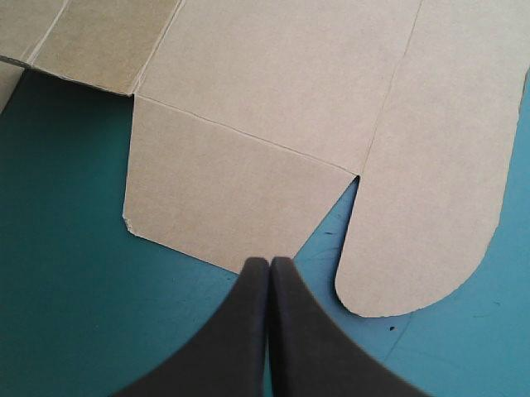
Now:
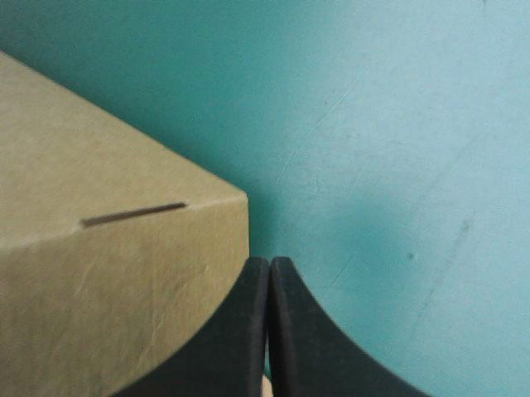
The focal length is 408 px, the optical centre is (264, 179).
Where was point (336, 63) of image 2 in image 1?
out of view
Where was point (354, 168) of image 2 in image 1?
out of view
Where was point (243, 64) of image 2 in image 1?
out of view
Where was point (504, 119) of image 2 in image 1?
out of view
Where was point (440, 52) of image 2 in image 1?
out of view
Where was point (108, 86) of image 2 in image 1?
out of view
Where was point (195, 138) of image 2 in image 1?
out of view
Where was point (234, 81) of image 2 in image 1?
out of view
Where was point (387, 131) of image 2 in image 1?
out of view
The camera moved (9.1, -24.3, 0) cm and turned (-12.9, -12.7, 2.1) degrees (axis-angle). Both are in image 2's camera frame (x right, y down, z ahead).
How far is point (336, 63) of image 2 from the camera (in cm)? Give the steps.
Same point in image 1: out of view, so can't triangulate
Depth ≈ 28.2 cm
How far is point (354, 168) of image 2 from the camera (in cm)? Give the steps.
Same point in image 1: out of view, so can't triangulate
Depth ≈ 27.5 cm
